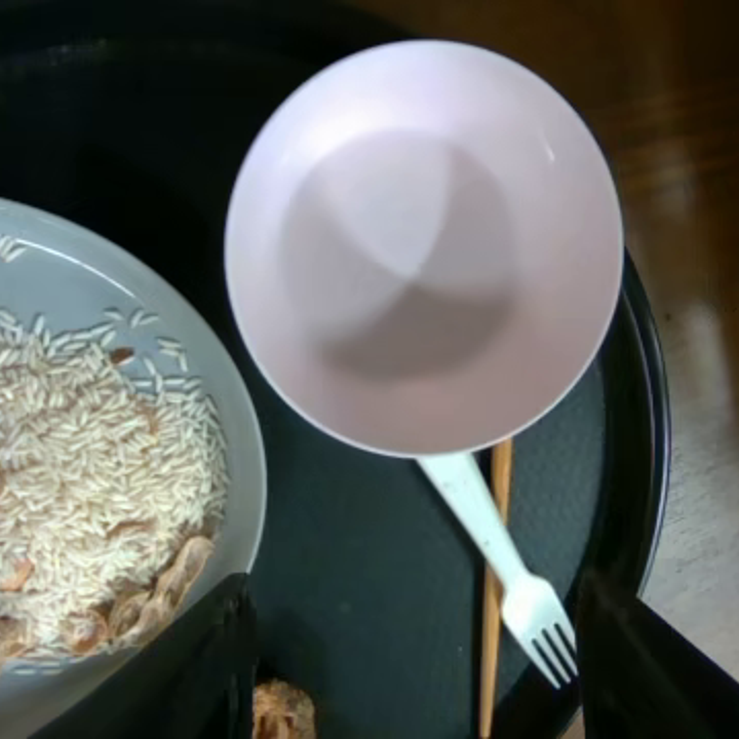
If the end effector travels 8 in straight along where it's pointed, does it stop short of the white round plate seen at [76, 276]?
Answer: no
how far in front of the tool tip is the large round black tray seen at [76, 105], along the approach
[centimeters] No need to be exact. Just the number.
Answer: 15
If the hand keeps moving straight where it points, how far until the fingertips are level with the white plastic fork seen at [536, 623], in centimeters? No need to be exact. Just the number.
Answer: 14
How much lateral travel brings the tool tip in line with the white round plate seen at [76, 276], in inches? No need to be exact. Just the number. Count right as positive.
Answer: -4
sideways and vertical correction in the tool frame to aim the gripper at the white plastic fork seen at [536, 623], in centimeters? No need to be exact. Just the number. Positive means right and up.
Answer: (5, -16)
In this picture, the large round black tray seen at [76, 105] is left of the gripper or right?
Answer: left
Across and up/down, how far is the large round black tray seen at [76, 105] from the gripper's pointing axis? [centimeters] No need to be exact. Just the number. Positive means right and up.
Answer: (-10, 6)
